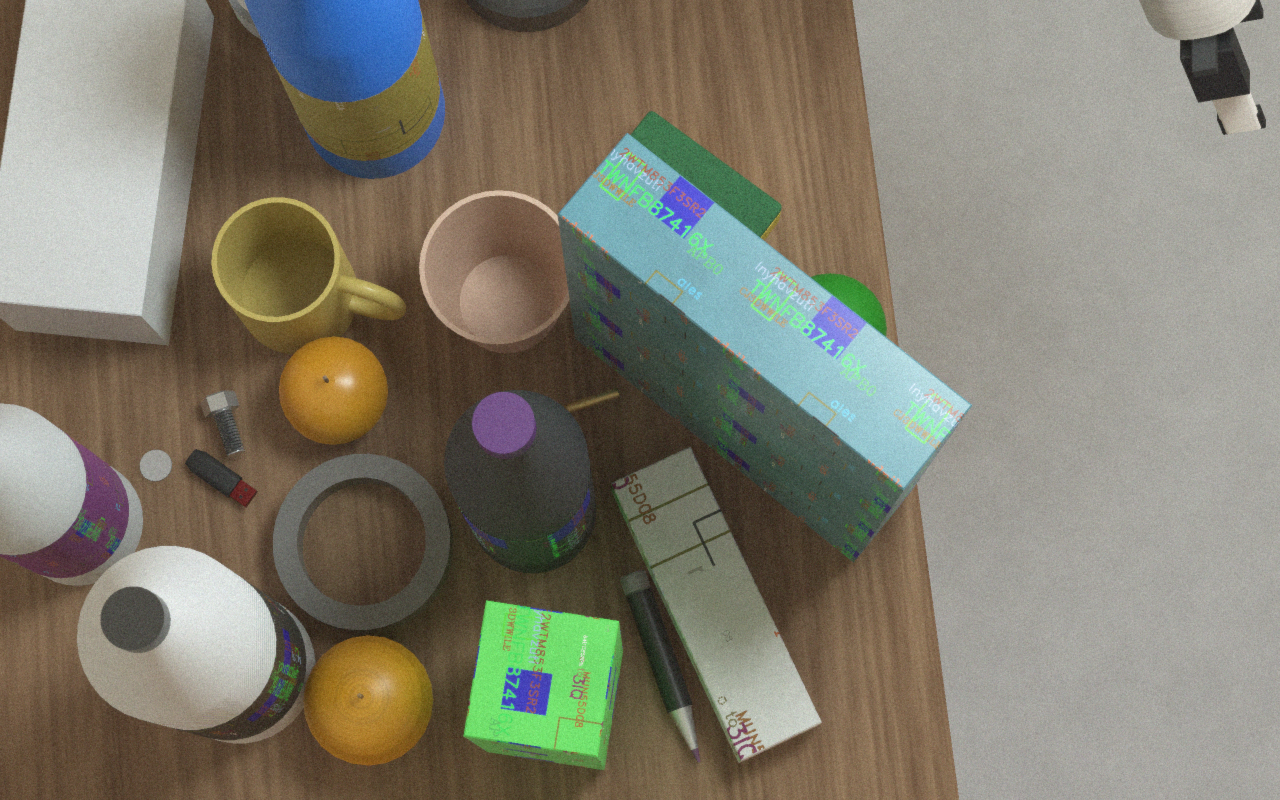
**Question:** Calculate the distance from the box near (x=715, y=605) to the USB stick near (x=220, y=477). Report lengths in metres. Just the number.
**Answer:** 0.31

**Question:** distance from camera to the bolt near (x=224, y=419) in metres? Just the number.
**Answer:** 1.46

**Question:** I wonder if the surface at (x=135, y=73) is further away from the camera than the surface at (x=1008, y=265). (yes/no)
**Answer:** No

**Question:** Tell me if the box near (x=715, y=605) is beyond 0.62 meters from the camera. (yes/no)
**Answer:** Yes

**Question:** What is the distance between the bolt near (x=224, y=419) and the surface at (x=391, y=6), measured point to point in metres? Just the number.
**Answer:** 0.31

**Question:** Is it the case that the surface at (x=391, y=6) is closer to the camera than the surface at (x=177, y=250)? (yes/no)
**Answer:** Yes

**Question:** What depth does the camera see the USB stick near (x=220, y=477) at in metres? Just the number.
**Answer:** 1.46

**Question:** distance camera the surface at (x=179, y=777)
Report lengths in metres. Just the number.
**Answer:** 1.44

